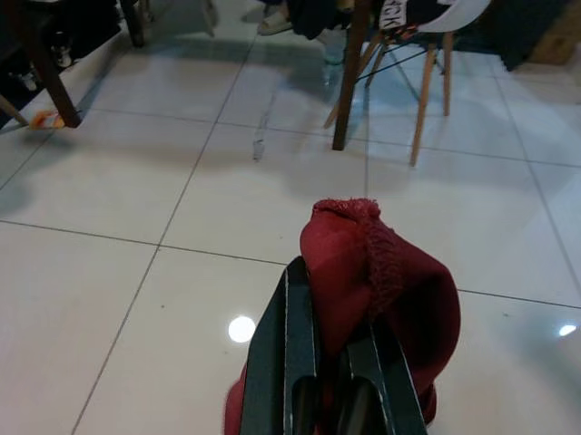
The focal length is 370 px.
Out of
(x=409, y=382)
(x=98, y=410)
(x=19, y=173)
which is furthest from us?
(x=19, y=173)

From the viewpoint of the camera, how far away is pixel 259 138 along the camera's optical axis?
1.30 meters

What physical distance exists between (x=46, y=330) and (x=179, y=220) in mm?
408

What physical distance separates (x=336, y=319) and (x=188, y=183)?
1136 millimetres

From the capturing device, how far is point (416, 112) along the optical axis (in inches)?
55.80

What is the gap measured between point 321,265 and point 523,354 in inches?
39.29

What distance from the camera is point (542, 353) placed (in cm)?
85.7

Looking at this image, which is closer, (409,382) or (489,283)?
(409,382)

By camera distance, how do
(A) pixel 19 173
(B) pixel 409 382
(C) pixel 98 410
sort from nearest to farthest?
1. (B) pixel 409 382
2. (C) pixel 98 410
3. (A) pixel 19 173

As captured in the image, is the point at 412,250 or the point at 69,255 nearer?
the point at 412,250

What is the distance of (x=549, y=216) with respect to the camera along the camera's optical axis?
1.10m

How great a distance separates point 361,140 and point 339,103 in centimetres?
20.6

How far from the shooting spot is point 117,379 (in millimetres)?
799

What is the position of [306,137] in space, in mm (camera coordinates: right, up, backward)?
(55, 277, -1311)

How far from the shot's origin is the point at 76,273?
94.7cm

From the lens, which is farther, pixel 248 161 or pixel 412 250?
pixel 248 161

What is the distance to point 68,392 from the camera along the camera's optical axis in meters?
0.78

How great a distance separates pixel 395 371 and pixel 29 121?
1601 mm

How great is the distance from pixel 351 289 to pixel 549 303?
1090mm

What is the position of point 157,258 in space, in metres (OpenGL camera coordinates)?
(-0.352, -0.115, -0.980)

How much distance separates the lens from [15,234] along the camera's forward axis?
3.333ft

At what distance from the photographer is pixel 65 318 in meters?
0.88

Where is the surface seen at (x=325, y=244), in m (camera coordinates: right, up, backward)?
(0.007, -0.006, -0.076)
